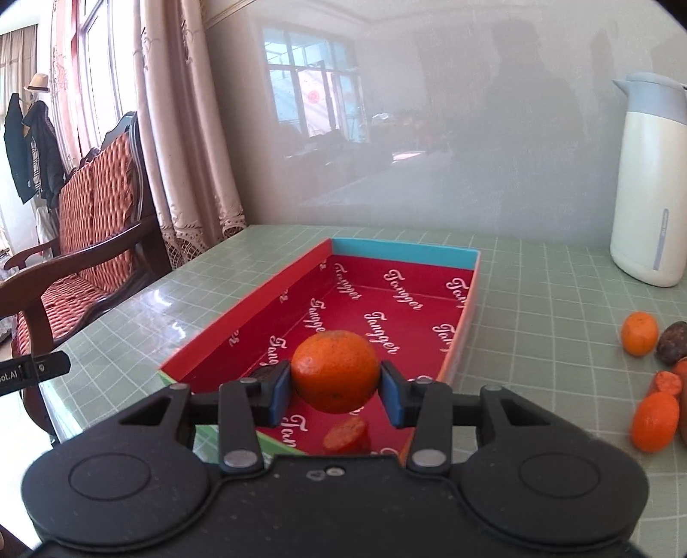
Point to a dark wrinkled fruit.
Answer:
(672,342)

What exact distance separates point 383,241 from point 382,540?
0.308 m

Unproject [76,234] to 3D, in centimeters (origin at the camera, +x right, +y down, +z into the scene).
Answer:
(-125.5, -27.9, 114.1)

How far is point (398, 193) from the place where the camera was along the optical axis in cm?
53.8

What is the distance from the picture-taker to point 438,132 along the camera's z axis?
448 millimetres

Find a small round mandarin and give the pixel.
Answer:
(639, 334)

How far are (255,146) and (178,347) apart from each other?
512mm

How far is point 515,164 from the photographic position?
0.407 meters

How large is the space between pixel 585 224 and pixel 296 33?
24.31 inches

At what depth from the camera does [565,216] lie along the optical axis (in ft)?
1.297

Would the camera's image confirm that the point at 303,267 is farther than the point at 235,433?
Yes

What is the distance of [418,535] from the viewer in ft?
0.123

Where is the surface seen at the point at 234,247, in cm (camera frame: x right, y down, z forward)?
(-18.7, -8.1, 56.2)

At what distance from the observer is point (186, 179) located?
0.624 m

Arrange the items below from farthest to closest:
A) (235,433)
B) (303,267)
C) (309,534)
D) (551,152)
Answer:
(551,152)
(303,267)
(235,433)
(309,534)

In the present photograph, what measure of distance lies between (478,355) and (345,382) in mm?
175

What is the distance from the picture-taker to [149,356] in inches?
11.75

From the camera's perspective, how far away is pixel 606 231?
0.361 metres

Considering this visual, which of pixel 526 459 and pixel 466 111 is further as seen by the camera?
pixel 466 111
